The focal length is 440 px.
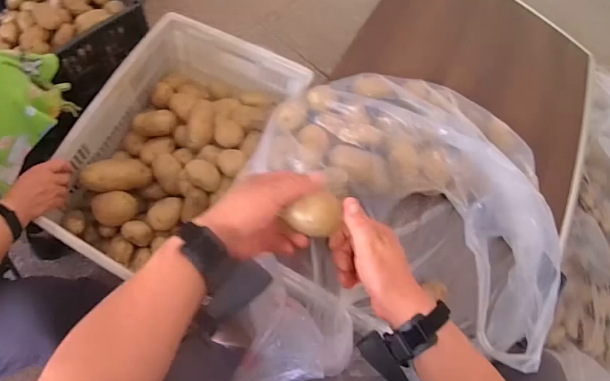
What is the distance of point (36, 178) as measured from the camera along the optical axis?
0.60m

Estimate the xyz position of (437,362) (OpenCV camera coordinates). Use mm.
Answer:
(135, 166, 403)

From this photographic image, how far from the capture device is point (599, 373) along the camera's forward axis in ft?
2.55

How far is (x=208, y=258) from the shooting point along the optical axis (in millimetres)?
409

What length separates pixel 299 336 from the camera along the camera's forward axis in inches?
20.85

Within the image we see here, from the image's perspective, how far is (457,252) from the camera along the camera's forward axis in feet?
2.28

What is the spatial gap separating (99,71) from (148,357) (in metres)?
0.70

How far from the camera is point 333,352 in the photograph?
0.59 meters

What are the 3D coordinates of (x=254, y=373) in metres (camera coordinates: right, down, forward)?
(-0.058, 0.224, 0.507)

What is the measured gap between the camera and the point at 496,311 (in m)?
0.65

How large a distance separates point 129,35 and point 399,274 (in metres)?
0.74

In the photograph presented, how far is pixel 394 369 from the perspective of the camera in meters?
0.44

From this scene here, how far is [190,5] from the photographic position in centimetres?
120.0

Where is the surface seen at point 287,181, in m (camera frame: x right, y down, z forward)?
(-0.019, -0.009, 0.460)

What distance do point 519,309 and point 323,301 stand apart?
31.4 cm
